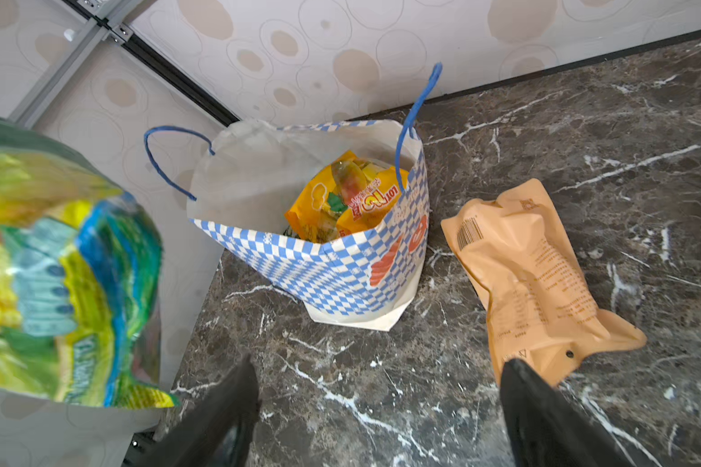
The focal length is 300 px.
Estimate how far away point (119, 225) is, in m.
0.090
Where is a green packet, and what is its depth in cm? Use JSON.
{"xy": [54, 245], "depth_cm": 8.3}
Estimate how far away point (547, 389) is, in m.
0.077
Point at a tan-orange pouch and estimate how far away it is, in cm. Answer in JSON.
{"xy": [549, 325], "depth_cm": 33.3}
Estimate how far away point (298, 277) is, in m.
0.395
